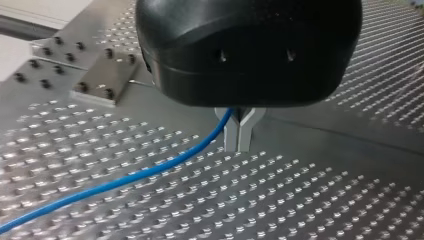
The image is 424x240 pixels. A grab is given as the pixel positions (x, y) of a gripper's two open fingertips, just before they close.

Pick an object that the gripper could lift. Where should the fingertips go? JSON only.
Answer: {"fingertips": [[156, 160], [174, 177]]}

